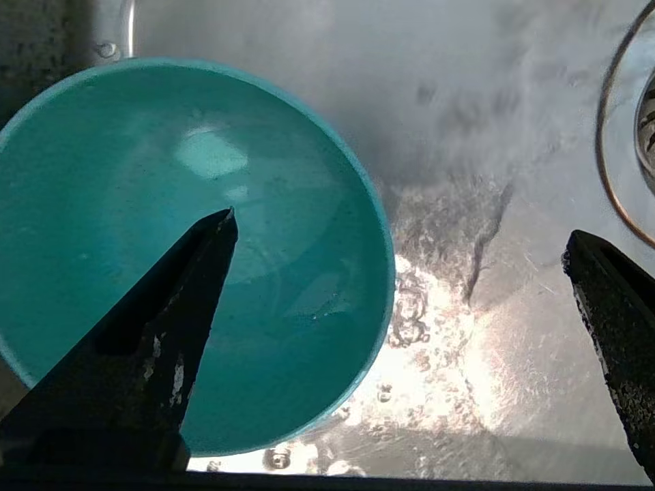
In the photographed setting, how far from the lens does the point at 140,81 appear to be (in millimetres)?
120

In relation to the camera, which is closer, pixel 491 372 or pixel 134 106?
pixel 134 106

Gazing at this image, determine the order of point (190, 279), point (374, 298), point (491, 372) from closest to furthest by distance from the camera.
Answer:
1. point (190, 279)
2. point (374, 298)
3. point (491, 372)

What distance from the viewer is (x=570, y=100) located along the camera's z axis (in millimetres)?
158

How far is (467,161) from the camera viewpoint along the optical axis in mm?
165

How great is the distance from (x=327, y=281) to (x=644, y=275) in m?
0.103

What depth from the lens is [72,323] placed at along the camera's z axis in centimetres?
15.1

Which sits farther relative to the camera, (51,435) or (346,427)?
(346,427)

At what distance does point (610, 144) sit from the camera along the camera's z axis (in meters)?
0.162

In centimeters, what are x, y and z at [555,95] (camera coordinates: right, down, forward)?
(8.5, -5.5, 15.8)

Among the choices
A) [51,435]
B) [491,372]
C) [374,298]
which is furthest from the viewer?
[491,372]

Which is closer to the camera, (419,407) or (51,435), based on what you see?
(51,435)

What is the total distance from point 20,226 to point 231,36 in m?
0.090

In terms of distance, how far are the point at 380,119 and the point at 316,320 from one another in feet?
0.258

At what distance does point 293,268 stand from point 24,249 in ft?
0.275

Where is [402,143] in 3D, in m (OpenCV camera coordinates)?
(0.028, -0.038, 0.164)

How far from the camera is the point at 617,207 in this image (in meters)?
0.167

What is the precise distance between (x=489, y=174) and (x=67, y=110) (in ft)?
0.451

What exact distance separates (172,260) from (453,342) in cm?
12.6

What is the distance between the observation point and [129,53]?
6.28 inches

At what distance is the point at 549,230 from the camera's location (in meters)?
0.170

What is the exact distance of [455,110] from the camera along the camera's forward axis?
0.527 feet

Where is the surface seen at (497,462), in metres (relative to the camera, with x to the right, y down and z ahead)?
(0.076, 0.096, 0.190)
